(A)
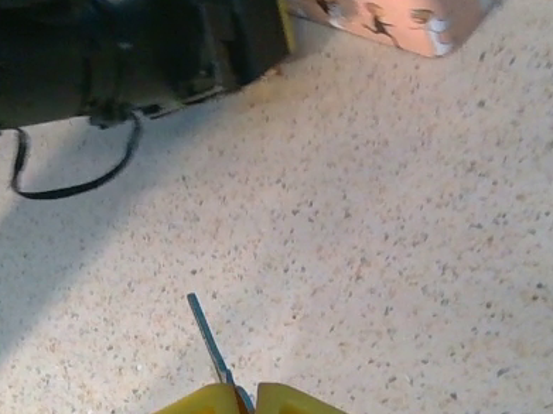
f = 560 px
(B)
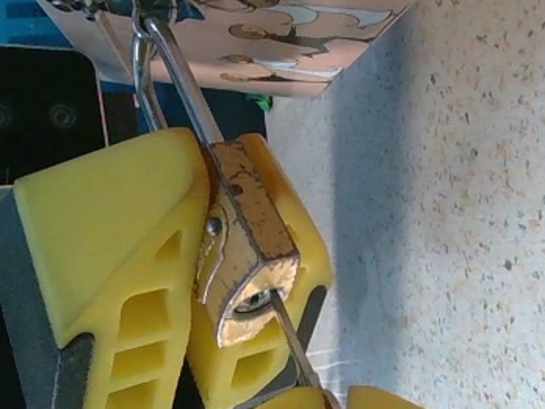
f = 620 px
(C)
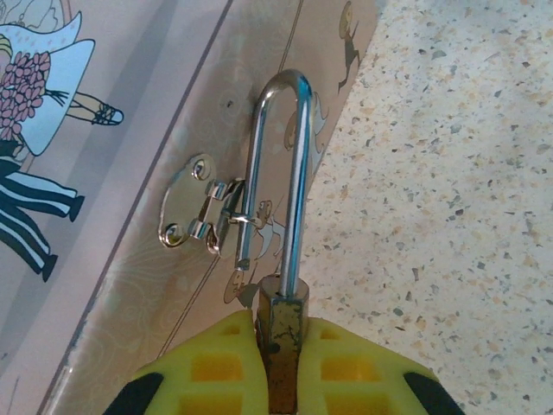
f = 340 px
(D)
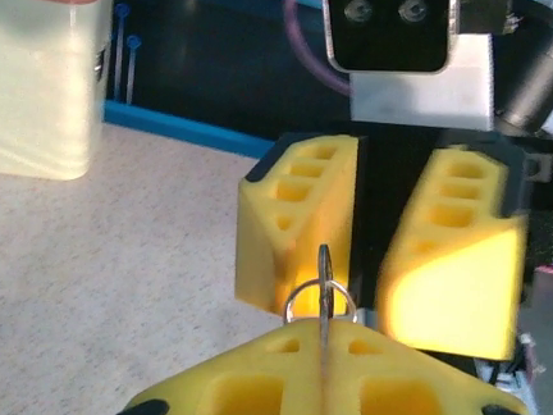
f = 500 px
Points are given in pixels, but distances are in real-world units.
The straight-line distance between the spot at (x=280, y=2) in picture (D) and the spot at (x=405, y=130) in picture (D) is 0.52 m.
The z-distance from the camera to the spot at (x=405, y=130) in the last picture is 0.17 m.
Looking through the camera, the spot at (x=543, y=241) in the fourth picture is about 0.16 m away.
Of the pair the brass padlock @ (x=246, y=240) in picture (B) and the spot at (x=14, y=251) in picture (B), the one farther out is the spot at (x=14, y=251) in picture (B).
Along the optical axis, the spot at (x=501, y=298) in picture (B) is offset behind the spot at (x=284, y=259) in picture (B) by 0.08 m.
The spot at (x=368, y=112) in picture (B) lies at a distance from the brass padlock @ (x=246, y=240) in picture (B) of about 0.21 m.
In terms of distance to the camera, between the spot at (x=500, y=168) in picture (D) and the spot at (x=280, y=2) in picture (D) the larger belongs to the spot at (x=280, y=2) in picture (D).
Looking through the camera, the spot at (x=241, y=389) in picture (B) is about 0.14 m away.
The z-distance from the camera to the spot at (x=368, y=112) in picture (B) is 0.30 m.
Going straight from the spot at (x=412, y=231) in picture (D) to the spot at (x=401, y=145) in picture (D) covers 0.06 m.
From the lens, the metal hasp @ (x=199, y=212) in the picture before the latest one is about 0.09 m away.
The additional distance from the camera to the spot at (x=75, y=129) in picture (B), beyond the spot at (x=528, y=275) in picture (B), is 0.03 m.
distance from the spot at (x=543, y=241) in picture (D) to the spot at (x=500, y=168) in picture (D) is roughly 0.04 m
